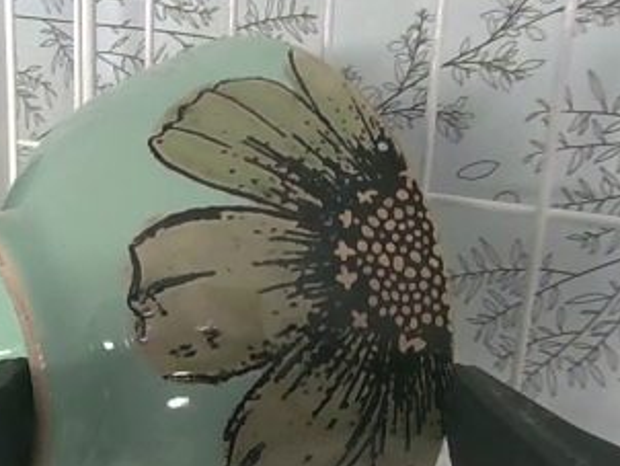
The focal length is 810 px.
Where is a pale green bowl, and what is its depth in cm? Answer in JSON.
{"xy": [224, 300], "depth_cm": 12.9}
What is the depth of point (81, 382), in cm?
13.1
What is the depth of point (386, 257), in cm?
14.2
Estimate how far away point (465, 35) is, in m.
0.21
